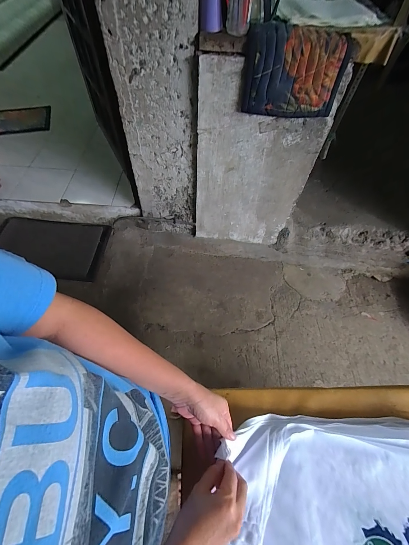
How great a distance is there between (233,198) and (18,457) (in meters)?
1.30

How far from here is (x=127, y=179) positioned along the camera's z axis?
162.3cm

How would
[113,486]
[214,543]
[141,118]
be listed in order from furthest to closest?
[141,118] > [214,543] > [113,486]

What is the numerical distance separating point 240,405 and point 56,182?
1630 millimetres

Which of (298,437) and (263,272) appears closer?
(298,437)

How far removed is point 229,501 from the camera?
12.59 inches

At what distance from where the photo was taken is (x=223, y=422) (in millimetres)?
407

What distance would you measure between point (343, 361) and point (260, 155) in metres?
1.13

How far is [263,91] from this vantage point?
885mm

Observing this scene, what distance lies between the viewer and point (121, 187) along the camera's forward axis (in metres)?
1.59

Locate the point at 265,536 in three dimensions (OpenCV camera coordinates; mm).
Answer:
(96, 417, 401)

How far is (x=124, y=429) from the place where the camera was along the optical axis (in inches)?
10.39

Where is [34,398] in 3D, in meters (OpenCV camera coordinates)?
(-0.114, 0.085, 0.170)

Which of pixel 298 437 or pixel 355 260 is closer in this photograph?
pixel 298 437

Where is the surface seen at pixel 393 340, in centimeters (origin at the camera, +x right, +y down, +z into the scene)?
(108.4, 39.3, 145.6)

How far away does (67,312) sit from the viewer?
1.030 feet

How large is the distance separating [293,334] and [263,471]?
1042mm

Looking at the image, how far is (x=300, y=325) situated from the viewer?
1434mm

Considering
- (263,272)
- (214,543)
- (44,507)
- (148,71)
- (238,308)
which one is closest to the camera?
(44,507)

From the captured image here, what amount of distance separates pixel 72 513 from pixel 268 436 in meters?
0.38

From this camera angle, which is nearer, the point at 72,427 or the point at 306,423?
the point at 72,427

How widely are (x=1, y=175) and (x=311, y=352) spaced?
2.14m

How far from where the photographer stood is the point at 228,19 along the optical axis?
32.71 inches
